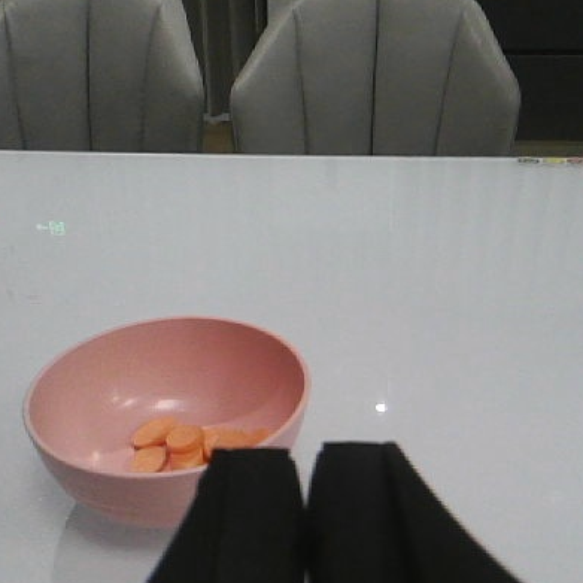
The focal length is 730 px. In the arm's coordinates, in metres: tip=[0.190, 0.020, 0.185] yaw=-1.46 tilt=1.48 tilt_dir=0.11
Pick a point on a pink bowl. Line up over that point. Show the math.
Pink bowl: pixel (205, 370)
Spot straight below the gripper: (307, 502)
Gap right in the image ≈ -0.060 m
Gap up in the image ≈ 0.272 m
Image right, in the arm's axes = (cos(yaw), sin(yaw)) = (cos(-1.46), sin(-1.46)) = (0.111, -0.994)
Image up, in the arm's axes = (-sin(yaw), cos(yaw)) = (0.994, 0.111)
Move = gap right × image right + gap up × image up = -0.060 × (0.111, -0.994) + 0.272 × (0.994, 0.111) = (0.264, 0.090) m
Goal = tip + move = (0.190, 0.020) + (0.264, 0.090) = (0.454, 0.110) m
Length of the move = √(0.264² + 0.090²) = 0.279 m
Lined up to begin with (within 0.02 m)? 0.279 ≥ 0.02, so no
